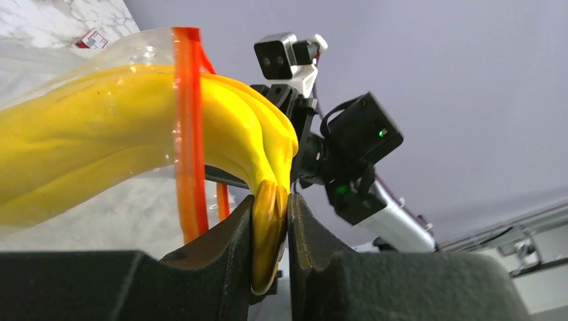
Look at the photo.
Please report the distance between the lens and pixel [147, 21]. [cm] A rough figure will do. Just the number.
78
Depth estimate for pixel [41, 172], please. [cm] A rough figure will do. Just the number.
13
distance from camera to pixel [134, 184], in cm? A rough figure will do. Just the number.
51
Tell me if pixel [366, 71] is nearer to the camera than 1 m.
Yes.
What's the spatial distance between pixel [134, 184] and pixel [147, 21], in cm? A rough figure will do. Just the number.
51
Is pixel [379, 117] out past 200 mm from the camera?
Yes.
